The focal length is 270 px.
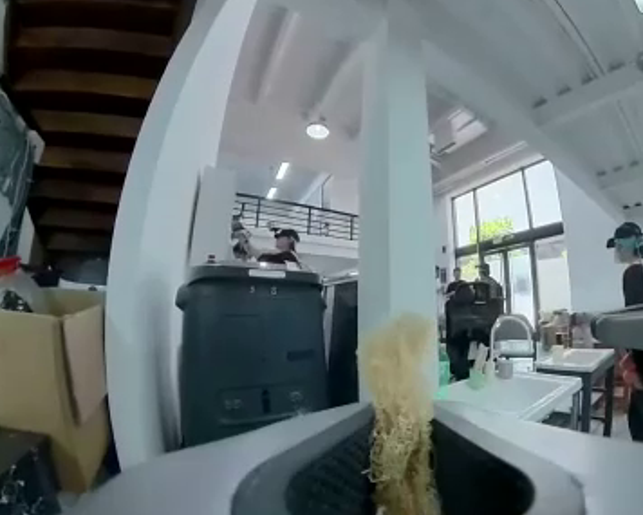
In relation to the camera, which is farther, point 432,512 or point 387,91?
point 387,91

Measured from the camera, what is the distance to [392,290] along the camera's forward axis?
2.848 ft

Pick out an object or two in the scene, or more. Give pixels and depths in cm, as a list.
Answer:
- scrubber (403,429): 8.0 cm

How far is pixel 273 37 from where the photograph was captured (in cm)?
326.4

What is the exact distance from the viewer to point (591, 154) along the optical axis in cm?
207.0

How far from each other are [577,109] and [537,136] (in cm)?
43.5

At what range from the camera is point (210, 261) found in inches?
43.19

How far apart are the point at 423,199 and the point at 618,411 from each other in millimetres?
3024

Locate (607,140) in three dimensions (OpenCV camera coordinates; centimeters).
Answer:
(297.0, -139.8, 177.1)

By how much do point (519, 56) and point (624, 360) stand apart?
2.301m

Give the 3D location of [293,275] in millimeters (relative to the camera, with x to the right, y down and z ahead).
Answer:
(-105, 67, 1040)

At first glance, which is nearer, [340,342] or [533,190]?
[340,342]

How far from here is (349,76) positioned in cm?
390.9

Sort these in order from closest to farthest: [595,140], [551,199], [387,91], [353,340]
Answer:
[387,91] < [353,340] < [595,140] < [551,199]

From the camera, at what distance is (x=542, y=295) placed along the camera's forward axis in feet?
15.117

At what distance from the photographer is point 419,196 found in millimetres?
980

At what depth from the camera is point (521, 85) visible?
5.297ft

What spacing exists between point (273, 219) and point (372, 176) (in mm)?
5671
